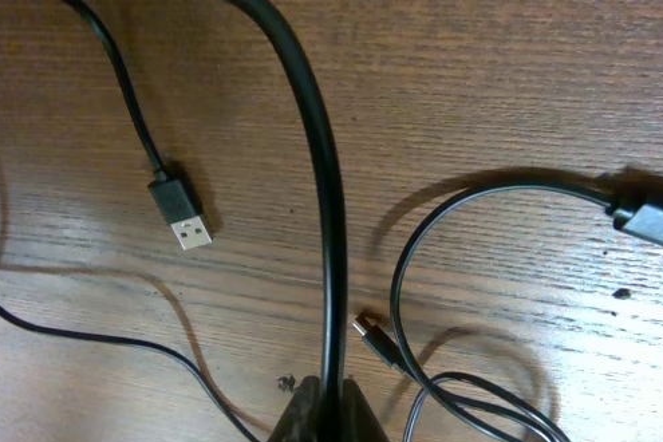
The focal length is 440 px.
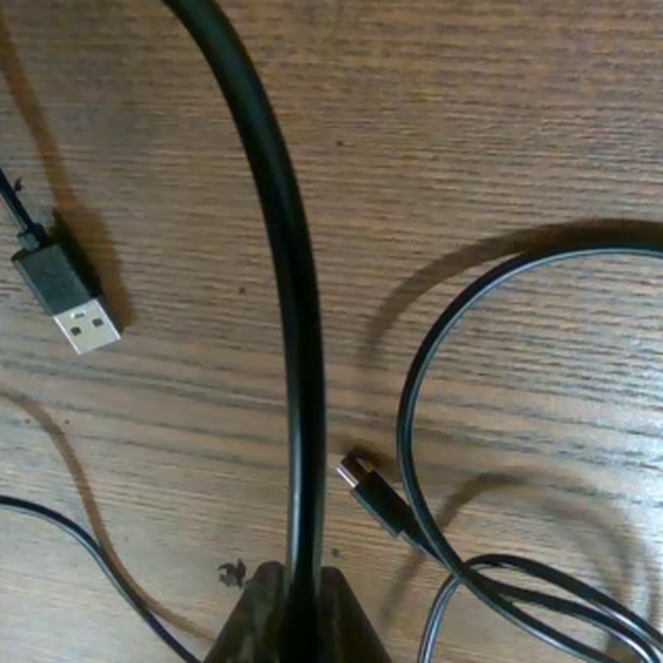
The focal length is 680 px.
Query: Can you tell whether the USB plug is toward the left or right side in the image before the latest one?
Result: left
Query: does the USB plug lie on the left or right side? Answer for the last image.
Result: left
